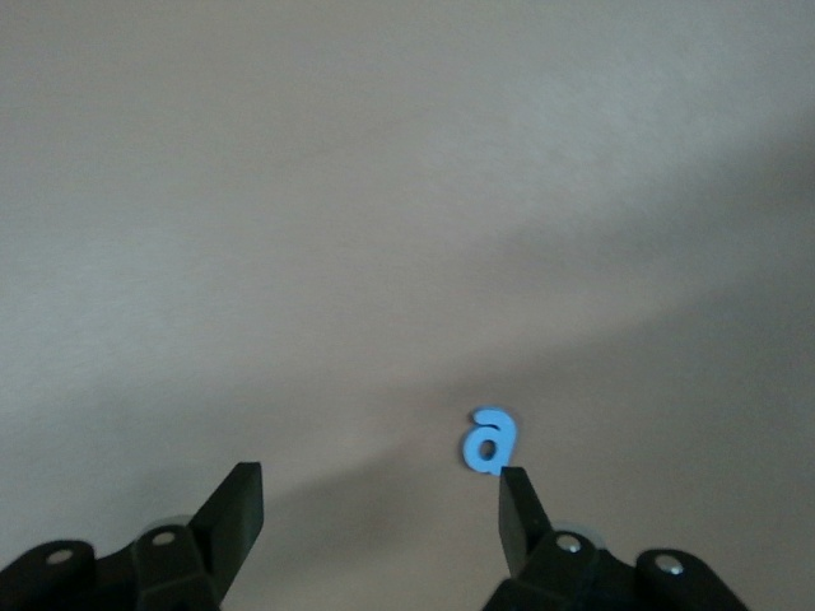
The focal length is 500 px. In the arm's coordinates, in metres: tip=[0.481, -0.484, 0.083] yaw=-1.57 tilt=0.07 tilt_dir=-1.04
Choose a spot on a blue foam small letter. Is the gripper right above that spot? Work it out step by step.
Blue foam small letter: at (493, 427)
Spot straight below the gripper: (381, 422)
Error right in the image: about 0.057 m
Error up in the image: about -0.003 m
Image right, in the arm's axes = (cos(yaw), sin(yaw)) = (cos(-1.57), sin(-1.57)) = (0.001, -1.000)
Image up, in the arm's axes = (-sin(yaw), cos(yaw)) = (1.000, 0.001)
Move = error right * image right + error up * image up = 0.057 * (0.001, -1.000) + (-0.003) * (1.000, 0.001) = (-0.003, -0.057) m
Goal = tip + move = (0.481, -0.484) + (-0.003, -0.057) = (0.478, -0.541) m
Length of the move = sqrt((-0.003)^2 + (-0.057)^2) = 0.057 m
Lined up (within 0.02 m)? 0.057 >= 0.02, so no
